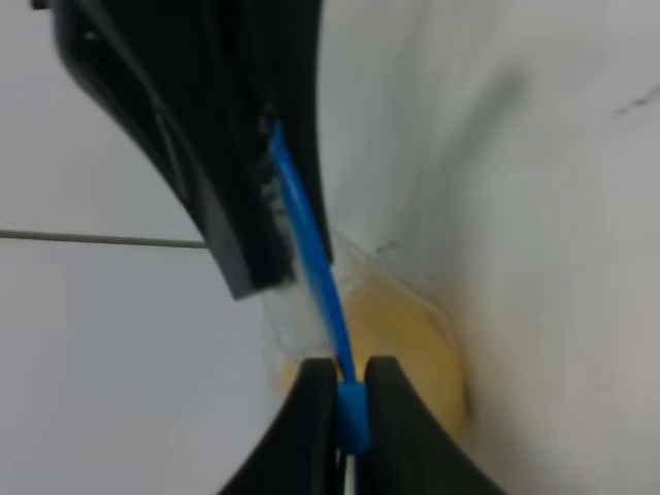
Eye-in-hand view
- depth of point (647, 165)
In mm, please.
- 206 millimetres.
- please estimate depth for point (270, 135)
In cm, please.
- 15.5 centimetres.
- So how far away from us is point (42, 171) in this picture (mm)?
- 518 millimetres.
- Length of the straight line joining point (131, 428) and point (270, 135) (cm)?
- 36.4 centimetres.
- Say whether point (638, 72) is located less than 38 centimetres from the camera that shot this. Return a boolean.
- True
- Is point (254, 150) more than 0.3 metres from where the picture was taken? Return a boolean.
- False
